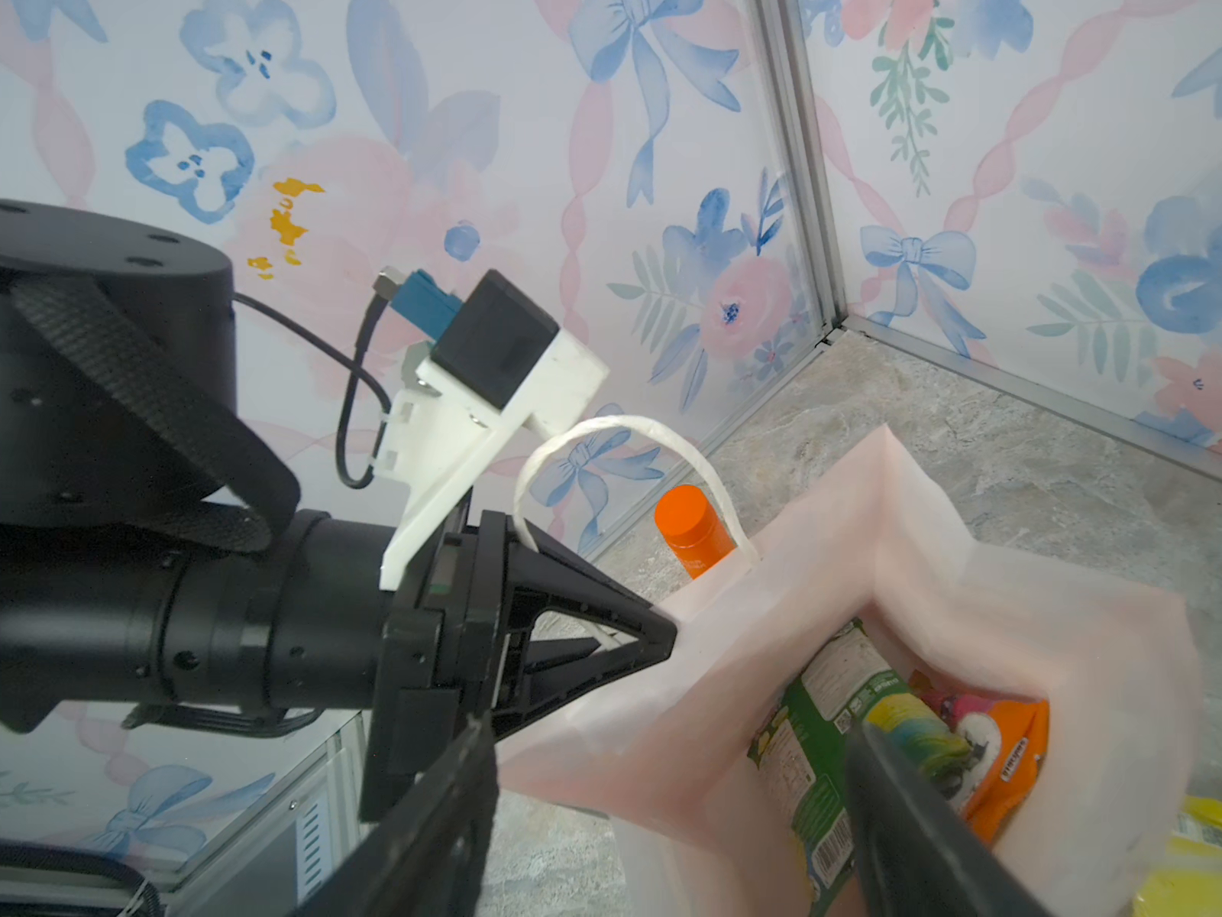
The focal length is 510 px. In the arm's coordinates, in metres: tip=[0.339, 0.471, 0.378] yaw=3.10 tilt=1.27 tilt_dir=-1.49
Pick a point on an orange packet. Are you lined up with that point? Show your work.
Orange packet: at (1003, 727)
Spot straight below the gripper: below the picture
Gap right in the picture ≈ 0.098 m
Gap up in the picture ≈ 0.060 m
Picture right, in the arm's axes = (cos(yaw), sin(yaw)) = (cos(3.10), sin(3.10)) = (-0.999, 0.042)
Picture up, in the arm's axes = (-sin(yaw), cos(yaw)) = (-0.042, -0.999)
Move = gap right * picture right + gap up * picture up = 0.098 * (-0.999, 0.042) + 0.060 * (-0.042, -0.999) = (-0.100, -0.056) m
New position = tip + move = (0.339, 0.471) + (-0.100, -0.056) = (0.239, 0.415) m
Length of the move = sqrt((-0.100)^2 + (-0.056)^2) = 0.115 m
Lined up (within 0.02 m)? 0.115 >= 0.02, so no
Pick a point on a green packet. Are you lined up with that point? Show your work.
Green packet: at (809, 794)
Spot straight below the gripper: below the picture
Gap right in the picture ≈ -0.008 m
Gap up in the picture ≈ 0.046 m
Picture right, in the arm's axes = (cos(yaw), sin(yaw)) = (cos(3.10), sin(3.10)) = (-0.999, 0.042)
Picture up, in the arm's axes = (-sin(yaw), cos(yaw)) = (-0.042, -0.999)
Move = gap right * picture right + gap up * picture up = -0.008 * (-0.999, 0.042) + 0.046 * (-0.042, -0.999) = (0.006, -0.046) m
New position = tip + move = (0.339, 0.471) + (0.006, -0.046) = (0.345, 0.425) m
Length of the move = sqrt(0.006^2 + (-0.046)^2) = 0.046 m
Lined up (within 0.02 m)? 0.046 >= 0.02, so no
